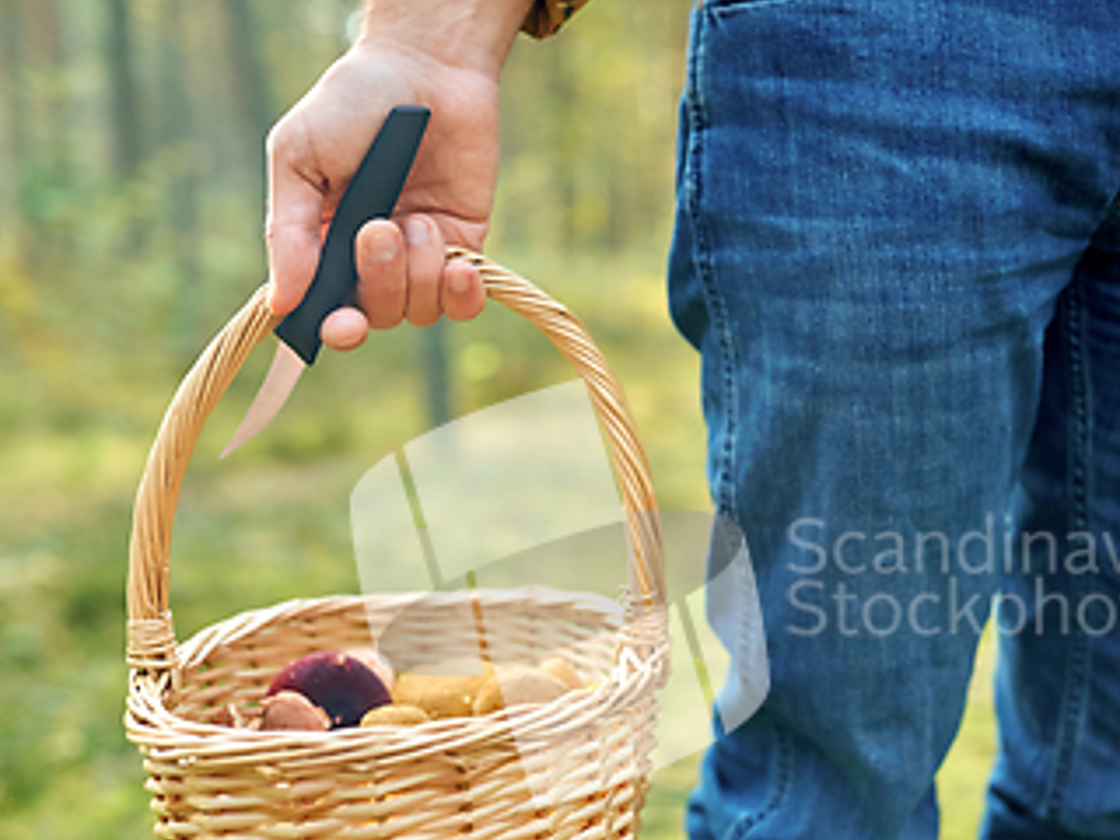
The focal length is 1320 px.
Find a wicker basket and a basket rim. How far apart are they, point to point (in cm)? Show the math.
Wicker basket: at (393, 803), depth ≈ 59.5 cm
Basket rim: at (400, 740), depth ≈ 58.2 cm
Offset in the image plane ≈ 3.1 cm
Depth offset = 59.5 - 58.2 = 1.3 cm
Total distance = √(offset in the image plane² + depth offset²) = √(3.1² + 1.3²) = 3.4 cm
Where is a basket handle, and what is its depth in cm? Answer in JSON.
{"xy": [218, 383], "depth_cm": 66.6}
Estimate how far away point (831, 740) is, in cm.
62.9
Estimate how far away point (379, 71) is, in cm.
58.9
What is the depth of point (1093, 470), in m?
0.737
